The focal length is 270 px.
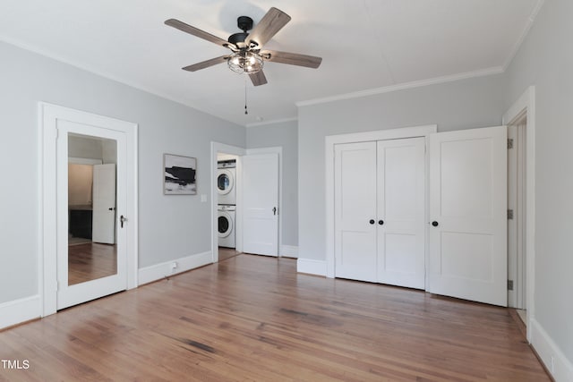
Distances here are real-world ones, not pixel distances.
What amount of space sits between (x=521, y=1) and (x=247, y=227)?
5.02 metres

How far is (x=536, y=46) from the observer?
2.17m

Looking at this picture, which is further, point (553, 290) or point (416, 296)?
point (416, 296)

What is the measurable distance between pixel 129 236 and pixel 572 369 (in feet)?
14.1

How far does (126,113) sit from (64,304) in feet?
7.78

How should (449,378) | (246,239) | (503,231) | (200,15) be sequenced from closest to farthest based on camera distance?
(449,378)
(200,15)
(503,231)
(246,239)

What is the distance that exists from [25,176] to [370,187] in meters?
3.94

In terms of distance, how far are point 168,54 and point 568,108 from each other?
3339 mm

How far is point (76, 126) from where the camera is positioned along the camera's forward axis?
306cm

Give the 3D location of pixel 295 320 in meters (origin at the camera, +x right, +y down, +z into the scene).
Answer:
(0.09, 1.30, 2.70)

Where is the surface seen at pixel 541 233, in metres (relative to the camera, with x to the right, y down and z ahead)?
(1.97, 0.33, 2.09)

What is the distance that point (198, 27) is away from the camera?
7.71 feet

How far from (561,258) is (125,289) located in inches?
172

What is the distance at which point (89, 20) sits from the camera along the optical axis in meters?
2.27

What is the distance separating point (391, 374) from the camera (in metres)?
1.89

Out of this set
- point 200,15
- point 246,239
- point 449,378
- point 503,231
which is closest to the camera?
point 449,378

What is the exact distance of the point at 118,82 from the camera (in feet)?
11.3

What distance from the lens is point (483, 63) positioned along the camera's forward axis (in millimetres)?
3023

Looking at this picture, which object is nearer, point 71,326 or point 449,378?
point 449,378

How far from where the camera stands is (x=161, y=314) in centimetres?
284

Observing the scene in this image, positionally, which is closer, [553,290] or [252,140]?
[553,290]

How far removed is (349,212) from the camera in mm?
3965

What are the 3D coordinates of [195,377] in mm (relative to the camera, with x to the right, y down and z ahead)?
(-630, 1292, 1867)
